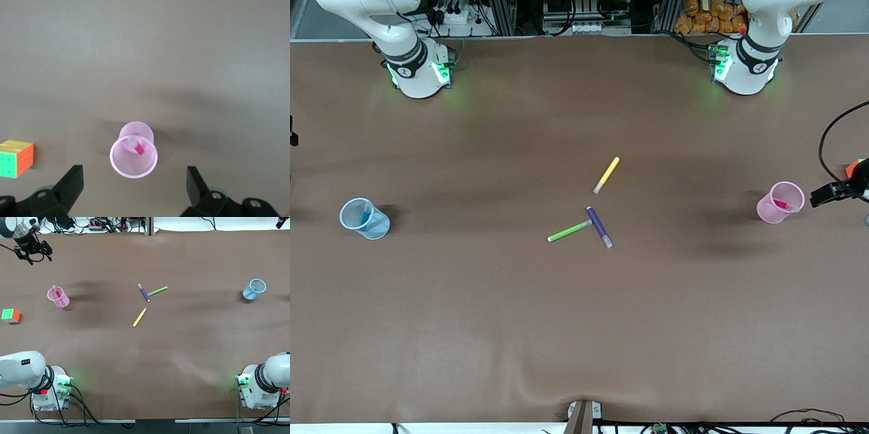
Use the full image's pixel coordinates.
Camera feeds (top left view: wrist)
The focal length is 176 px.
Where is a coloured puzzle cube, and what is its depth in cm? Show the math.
Pixel: (17, 158)
Endpoints: (17, 140), (17, 177)
Span in pixels = 177 - 140 = 37 px
Real span ≈ 8.6 cm
Distance = focal length · real span / span in pixels = 176 · 8.6 / 37 = 40.9 cm
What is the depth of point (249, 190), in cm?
45.6
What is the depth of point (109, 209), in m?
0.47
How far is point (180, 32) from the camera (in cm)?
36.9
